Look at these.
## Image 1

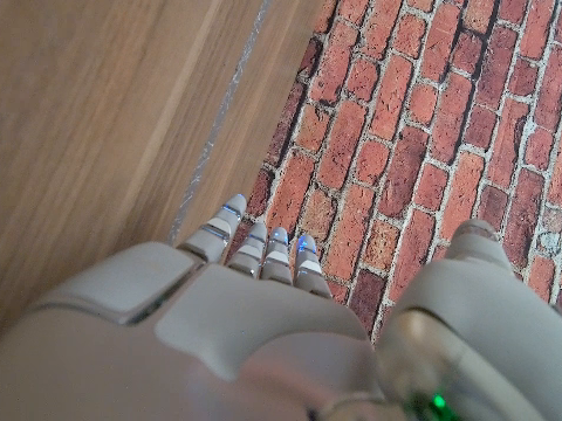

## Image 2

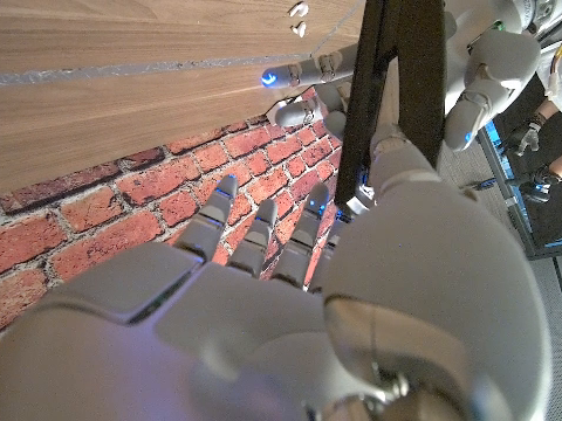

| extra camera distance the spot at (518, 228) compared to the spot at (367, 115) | 1401mm |
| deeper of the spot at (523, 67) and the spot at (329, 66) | The spot at (329, 66) |
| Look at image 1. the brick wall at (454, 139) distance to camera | 521mm |
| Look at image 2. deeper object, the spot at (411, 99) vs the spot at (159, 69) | The spot at (159, 69) |
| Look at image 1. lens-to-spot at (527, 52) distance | 539mm |
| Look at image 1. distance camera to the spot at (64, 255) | 149mm |
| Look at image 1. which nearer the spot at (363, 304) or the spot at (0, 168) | The spot at (0, 168) |
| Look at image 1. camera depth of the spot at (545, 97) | 525mm |
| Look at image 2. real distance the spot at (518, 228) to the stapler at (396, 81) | 2052mm |
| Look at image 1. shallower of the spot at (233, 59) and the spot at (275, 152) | The spot at (233, 59) |
